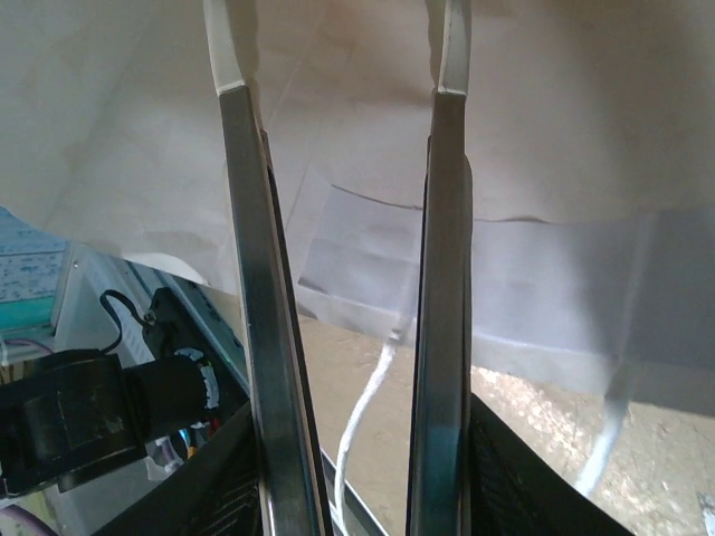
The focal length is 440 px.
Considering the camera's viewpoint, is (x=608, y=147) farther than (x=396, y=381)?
No

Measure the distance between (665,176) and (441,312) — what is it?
0.485 ft

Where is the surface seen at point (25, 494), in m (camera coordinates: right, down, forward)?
(-0.199, 0.137, 0.260)

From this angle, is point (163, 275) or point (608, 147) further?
point (163, 275)

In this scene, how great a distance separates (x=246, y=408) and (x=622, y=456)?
0.189 metres

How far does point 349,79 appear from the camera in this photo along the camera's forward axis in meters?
0.248

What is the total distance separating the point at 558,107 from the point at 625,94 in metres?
0.026

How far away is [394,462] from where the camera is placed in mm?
274

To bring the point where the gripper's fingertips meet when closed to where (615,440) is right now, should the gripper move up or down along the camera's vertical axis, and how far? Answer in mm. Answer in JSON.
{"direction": "down", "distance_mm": 47}

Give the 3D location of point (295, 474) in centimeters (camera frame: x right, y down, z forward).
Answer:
(-1.0, 3.5, 7.3)

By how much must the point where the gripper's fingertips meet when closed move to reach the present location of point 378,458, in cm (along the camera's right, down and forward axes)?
(1.2, 9.2, 18.6)

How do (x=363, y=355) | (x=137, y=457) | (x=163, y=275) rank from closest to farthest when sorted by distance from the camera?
(x=363, y=355) → (x=137, y=457) → (x=163, y=275)

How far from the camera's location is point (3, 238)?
51.2 cm

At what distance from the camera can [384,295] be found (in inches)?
10.17

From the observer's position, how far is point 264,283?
0.084 meters

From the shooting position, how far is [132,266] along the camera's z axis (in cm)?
46.3

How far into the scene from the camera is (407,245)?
24.9 cm

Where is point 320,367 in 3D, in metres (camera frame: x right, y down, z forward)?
(-0.026, 0.072, 0.307)

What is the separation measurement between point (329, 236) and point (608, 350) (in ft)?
0.533

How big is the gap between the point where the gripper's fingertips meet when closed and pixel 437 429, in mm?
23

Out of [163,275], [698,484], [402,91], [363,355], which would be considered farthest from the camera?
[163,275]

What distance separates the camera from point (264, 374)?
79mm

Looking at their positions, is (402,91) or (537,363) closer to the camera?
(537,363)

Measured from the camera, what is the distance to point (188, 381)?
355 millimetres

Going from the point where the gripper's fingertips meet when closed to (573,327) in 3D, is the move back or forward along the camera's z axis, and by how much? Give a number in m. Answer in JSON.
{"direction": "forward", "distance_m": 0.101}

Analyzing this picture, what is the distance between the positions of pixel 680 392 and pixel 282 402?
18.0cm

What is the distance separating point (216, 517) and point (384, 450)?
23.5 centimetres
